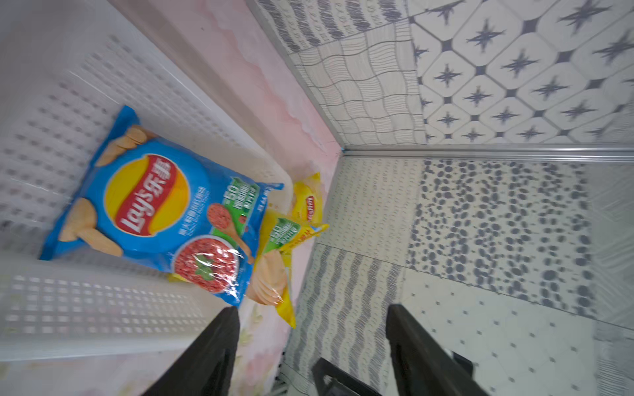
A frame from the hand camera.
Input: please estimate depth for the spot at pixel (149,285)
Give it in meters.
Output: 0.321 m.
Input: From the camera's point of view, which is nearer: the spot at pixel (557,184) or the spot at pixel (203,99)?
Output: The spot at pixel (203,99).
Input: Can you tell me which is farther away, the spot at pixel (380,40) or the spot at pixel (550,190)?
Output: The spot at pixel (550,190).
